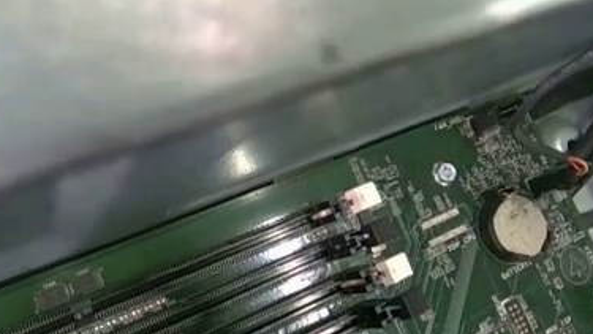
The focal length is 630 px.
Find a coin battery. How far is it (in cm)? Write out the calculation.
Pixel: (513, 225)
Edge pixels: (513, 189), (513, 261)
Size in pixels = 261 - 189 = 72 px
Physical size ≈ 2.3 cm
Depth = focal length · physical size / size in pixels = 630 · 2.3 / 72 = 20.1 cm
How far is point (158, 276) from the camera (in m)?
0.164
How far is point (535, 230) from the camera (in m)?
0.196
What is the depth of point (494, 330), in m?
0.189
